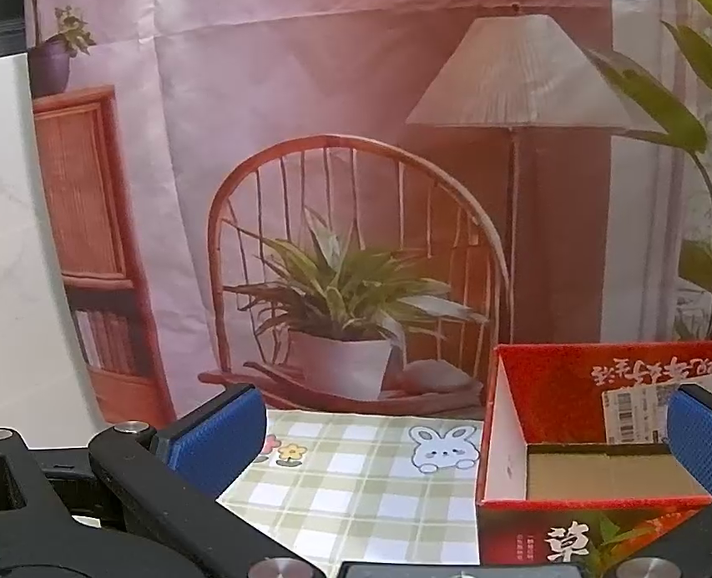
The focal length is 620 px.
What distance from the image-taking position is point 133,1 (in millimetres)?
716

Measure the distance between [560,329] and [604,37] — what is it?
336 millimetres

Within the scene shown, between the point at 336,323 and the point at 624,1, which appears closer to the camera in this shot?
the point at 624,1

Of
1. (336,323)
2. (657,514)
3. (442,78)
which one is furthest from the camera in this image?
(336,323)

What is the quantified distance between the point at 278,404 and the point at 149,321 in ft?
0.753

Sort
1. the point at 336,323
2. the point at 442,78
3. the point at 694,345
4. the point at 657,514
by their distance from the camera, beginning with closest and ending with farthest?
the point at 657,514, the point at 694,345, the point at 442,78, the point at 336,323

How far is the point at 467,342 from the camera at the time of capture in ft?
2.400

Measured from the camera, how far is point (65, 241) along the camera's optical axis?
908 millimetres

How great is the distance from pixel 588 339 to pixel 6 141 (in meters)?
0.984

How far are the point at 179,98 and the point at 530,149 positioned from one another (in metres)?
0.435

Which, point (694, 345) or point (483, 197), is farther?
point (483, 197)

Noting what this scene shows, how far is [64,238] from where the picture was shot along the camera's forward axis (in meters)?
0.908

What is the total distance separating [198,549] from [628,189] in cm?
64.2

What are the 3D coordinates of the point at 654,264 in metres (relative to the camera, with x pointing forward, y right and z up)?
(0.647, 0.335, 0.024)

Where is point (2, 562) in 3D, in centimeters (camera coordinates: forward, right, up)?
(6.1, -4.3, -3.3)

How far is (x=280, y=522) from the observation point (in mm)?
546

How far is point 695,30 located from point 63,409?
1204 mm

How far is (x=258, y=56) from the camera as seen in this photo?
0.686m

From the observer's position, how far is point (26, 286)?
1036 millimetres

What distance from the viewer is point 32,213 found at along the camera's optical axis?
1.015m

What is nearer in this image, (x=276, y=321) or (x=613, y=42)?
(x=613, y=42)

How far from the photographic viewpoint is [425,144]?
654mm

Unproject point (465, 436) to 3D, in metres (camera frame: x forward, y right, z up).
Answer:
(0.647, 0.113, -0.158)
